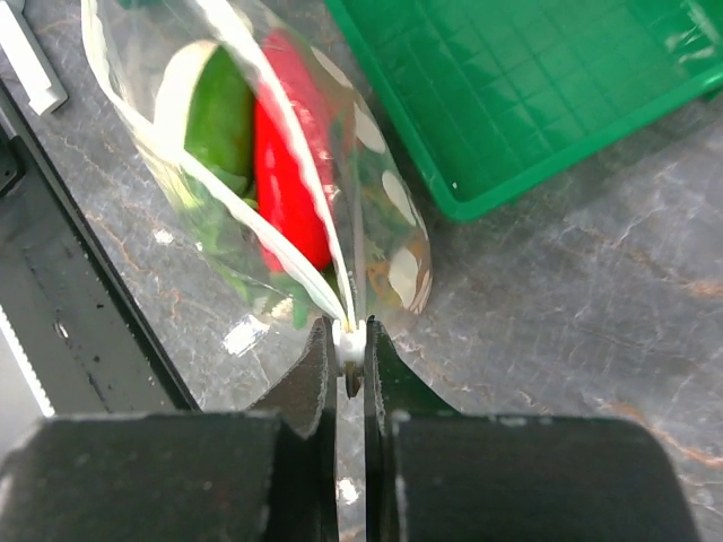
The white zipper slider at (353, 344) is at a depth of 5.0 in.
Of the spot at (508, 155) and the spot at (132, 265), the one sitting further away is the spot at (132, 265).
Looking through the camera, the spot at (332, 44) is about 15.7 in away.
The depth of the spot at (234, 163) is 7.1 in.
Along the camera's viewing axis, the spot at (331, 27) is 15.8 in out.
